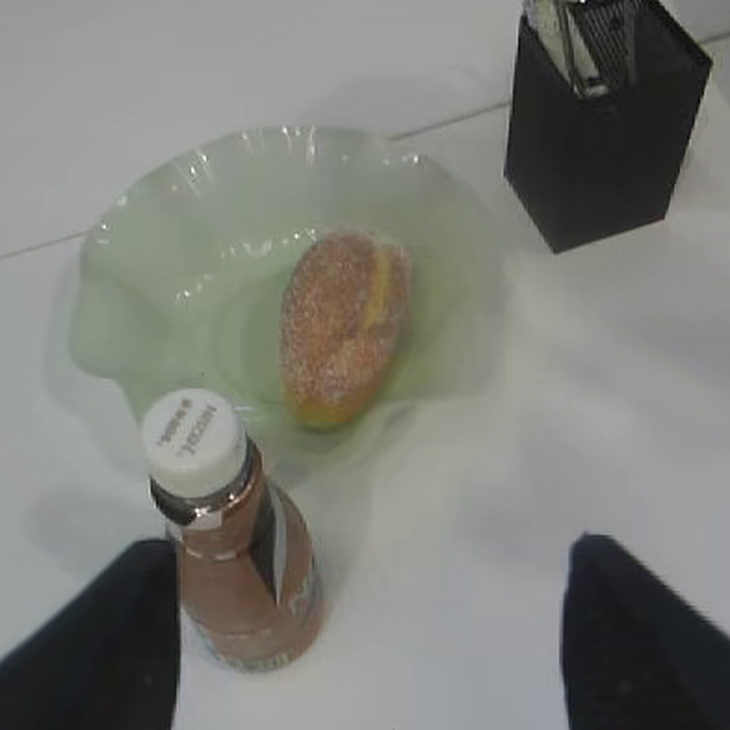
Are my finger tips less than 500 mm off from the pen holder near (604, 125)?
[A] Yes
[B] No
[A] Yes

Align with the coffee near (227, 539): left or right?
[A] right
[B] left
[B] left

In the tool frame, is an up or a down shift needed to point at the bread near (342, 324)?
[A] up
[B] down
[B] down

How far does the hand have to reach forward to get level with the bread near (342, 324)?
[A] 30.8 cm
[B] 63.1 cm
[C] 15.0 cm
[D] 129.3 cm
[A] 30.8 cm

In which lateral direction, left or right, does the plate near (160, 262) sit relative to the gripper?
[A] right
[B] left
[B] left

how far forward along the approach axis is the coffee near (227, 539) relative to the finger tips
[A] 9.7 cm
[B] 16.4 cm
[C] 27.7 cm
[B] 16.4 cm

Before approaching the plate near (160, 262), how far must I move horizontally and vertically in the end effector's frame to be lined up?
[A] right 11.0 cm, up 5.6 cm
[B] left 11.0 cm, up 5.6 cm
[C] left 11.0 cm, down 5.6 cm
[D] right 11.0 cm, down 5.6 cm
[C] left 11.0 cm, down 5.6 cm

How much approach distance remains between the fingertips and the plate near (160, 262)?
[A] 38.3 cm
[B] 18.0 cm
[A] 38.3 cm

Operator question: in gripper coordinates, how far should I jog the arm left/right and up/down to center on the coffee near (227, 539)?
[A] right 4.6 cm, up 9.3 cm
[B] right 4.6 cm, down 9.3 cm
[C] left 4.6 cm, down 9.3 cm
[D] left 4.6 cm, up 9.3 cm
[C] left 4.6 cm, down 9.3 cm

